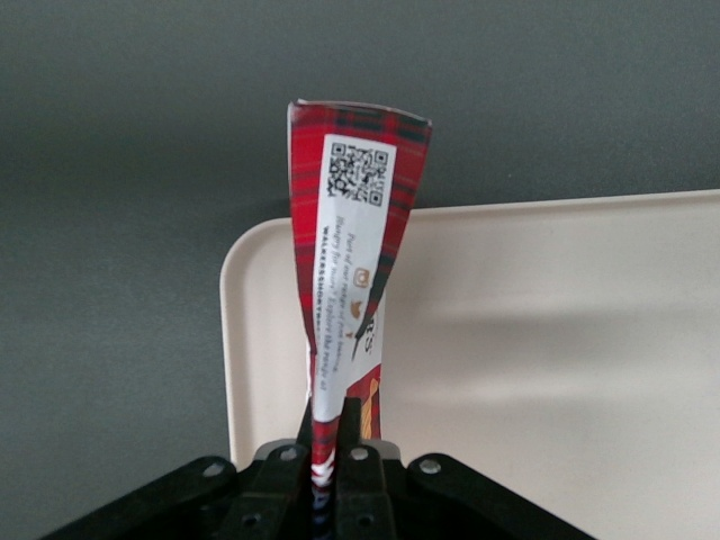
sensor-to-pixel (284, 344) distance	237 millimetres
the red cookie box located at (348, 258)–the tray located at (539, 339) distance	169 millimetres
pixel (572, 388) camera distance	239 millimetres
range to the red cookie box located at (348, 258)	110 millimetres
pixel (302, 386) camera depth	238 millimetres
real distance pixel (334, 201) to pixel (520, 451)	195 millimetres
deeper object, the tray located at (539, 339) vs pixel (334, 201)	the tray located at (539, 339)
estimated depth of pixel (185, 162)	241 millimetres
